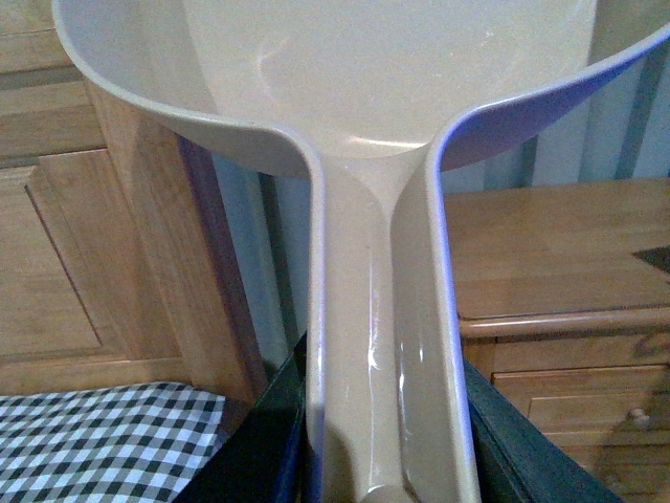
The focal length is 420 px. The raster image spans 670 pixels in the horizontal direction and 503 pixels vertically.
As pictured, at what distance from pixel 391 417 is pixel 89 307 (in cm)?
39.9

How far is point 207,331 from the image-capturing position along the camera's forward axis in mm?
399

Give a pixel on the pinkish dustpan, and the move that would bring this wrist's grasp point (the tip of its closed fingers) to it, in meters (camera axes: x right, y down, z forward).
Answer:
(387,73), offset (0.014, -0.099, 0.075)

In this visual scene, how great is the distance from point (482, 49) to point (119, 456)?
1.226ft

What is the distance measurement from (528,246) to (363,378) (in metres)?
0.598

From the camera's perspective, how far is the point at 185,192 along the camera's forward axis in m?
0.343

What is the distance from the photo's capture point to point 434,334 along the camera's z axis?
7.6 cm

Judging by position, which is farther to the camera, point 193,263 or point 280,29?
point 193,263

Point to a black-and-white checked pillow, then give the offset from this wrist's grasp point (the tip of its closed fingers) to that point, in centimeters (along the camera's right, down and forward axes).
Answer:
(95, 441), offset (-20.9, 13.3, 24.5)

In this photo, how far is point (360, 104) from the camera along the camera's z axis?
0.176 meters

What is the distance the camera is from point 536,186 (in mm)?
825

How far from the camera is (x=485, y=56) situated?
0.561 ft

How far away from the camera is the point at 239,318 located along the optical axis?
42.7 centimetres

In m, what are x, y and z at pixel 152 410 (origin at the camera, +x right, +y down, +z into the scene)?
(-0.165, 0.138, 0.375)

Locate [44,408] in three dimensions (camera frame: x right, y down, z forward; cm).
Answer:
(-28.2, 14.7, 40.2)

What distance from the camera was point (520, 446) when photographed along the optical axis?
0.067 m

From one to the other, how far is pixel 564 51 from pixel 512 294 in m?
0.390

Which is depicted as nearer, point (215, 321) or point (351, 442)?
point (351, 442)

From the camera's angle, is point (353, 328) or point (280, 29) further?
point (280, 29)
